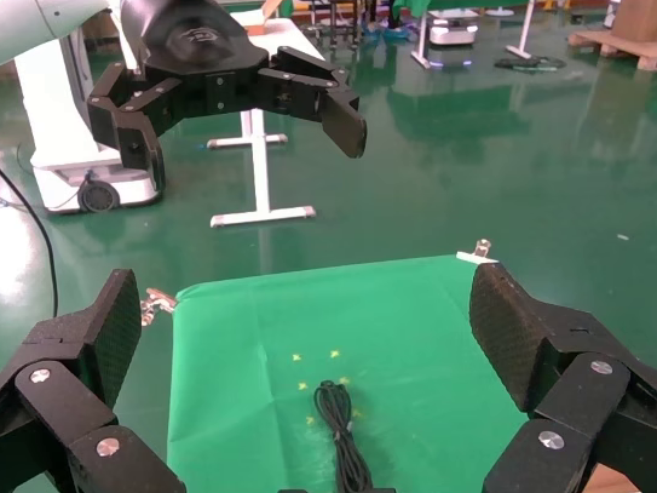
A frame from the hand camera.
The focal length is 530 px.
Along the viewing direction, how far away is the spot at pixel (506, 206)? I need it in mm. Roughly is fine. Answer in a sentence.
The depth is 1356 millimeters.
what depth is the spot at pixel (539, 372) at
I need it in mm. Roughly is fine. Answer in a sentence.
It's roughly 119 millimeters from the lens.
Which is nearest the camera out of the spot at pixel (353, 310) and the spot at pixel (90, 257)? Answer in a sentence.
Pretty sure it's the spot at pixel (353, 310).
